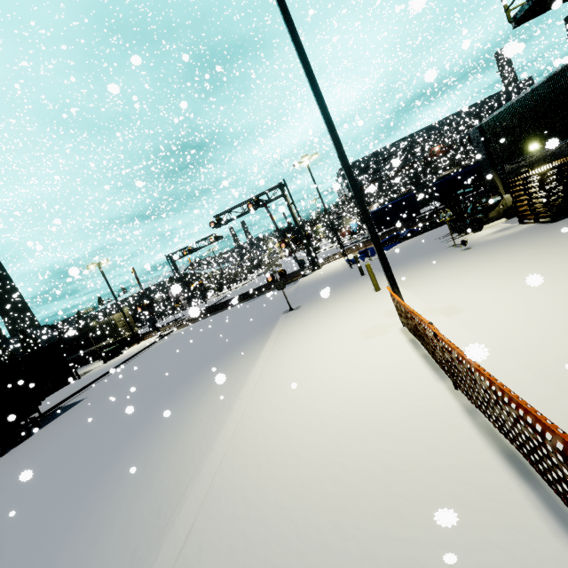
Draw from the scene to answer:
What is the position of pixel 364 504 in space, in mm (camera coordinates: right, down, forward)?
(889, 2440, 3143)

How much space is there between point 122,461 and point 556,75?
1921 cm

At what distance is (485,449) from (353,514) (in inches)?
64.1

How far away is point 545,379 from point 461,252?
30.8ft

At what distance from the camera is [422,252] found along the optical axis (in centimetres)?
1534

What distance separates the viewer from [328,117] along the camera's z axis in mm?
6742

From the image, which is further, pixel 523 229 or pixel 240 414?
pixel 523 229

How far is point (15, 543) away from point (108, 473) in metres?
1.76

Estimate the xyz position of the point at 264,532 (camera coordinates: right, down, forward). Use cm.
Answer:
(-22, 291, 333)

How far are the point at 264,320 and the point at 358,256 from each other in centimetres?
1189

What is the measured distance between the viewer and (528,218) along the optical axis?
1178cm

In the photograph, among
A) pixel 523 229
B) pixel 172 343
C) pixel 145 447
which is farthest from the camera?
pixel 172 343

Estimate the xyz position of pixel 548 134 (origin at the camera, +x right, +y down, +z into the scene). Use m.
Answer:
(11.16, -6.30, 11.96)

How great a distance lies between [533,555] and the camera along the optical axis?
86.3 inches

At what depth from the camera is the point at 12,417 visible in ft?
24.5

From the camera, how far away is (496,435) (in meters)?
3.28

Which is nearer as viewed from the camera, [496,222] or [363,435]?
[363,435]

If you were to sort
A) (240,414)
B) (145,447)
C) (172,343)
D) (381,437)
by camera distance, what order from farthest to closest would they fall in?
1. (172,343)
2. (145,447)
3. (240,414)
4. (381,437)

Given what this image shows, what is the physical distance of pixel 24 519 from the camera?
21.3 ft

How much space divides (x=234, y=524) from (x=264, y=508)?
41cm

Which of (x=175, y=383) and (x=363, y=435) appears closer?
(x=363, y=435)

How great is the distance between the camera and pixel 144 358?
2206cm

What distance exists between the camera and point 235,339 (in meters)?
14.9
